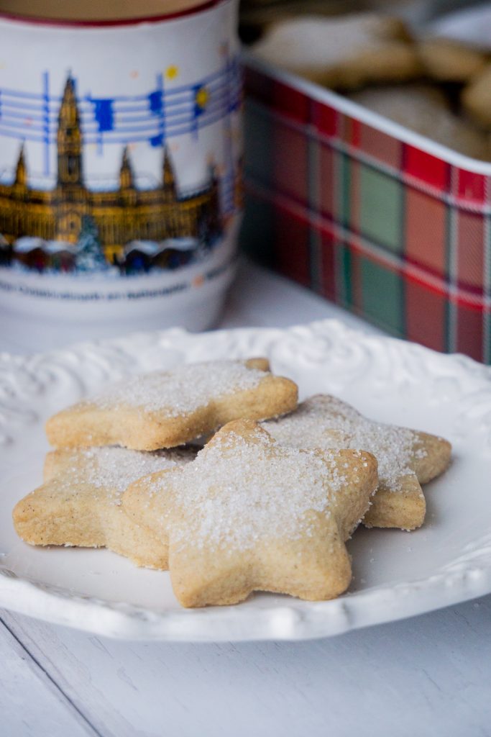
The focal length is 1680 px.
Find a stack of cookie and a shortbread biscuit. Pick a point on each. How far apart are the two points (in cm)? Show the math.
Stack of cookie: at (225, 485), depth ~ 42.0 cm
Shortbread biscuit: at (255, 517), depth ~ 41.0 cm
Gap in the image plane ~ 1.0 cm
Depth gap = 42.0 - 41.0 = 1.0 cm
Straight-line distance = sqrt(gap in the image plane**2 + depth gap**2) = sqrt(1.0**2 + 1.0**2) = 1.4 cm
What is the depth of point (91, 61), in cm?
51.3
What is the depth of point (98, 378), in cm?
51.5
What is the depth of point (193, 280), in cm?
56.6
